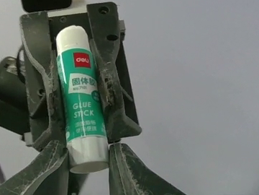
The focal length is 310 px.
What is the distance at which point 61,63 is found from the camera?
0.515 ft

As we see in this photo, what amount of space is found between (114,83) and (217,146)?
2.087 feet

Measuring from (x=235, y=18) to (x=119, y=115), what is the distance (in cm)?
64.6

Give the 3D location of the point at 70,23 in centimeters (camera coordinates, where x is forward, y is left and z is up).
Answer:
(23.1, 4.4, 5.5)

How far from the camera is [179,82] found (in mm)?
718

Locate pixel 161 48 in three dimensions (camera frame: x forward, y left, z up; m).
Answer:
(0.710, -0.069, 0.107)

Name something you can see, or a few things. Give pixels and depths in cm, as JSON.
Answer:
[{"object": "glue stick", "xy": [81, 103], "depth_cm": 14.3}]

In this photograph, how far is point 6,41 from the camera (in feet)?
2.178

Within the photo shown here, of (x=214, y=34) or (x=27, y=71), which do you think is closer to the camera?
(x=27, y=71)

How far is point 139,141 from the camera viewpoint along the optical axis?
28.26 inches

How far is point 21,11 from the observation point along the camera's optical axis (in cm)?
66.3

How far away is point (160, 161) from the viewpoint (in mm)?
724

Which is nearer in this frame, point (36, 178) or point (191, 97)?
point (36, 178)

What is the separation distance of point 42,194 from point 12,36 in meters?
0.645

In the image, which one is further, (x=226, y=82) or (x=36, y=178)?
(x=226, y=82)

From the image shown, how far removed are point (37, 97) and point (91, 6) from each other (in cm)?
7.9

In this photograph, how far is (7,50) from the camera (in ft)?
2.182

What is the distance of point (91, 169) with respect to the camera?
139mm
